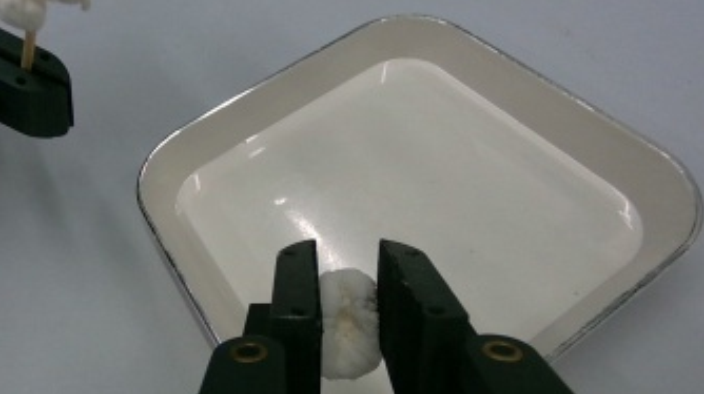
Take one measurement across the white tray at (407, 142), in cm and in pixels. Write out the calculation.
Actual size ≈ 18.6 cm
Edge pixels: (144, 170), (698, 198)
Size in the image = √((698 − 144)² + (198 − 170)²) = 555 px
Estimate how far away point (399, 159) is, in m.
0.182
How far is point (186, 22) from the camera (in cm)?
26.4
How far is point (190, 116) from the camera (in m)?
0.219
